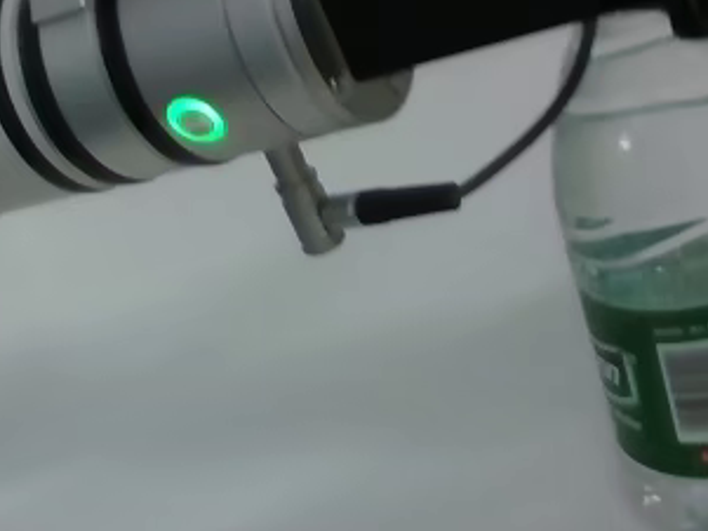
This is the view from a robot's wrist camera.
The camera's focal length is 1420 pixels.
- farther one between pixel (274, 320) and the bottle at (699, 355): pixel (274, 320)
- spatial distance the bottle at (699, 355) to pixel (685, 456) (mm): 32
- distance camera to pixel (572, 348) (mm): 516
